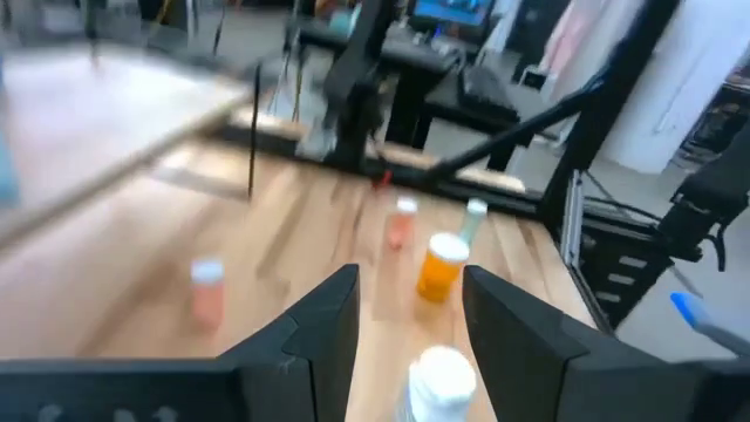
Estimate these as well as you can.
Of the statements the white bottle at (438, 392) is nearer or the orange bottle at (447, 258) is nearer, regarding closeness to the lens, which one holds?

The white bottle is nearer

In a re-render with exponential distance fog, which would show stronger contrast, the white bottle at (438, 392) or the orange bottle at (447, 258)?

The white bottle

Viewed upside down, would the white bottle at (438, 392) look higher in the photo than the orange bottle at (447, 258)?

Yes

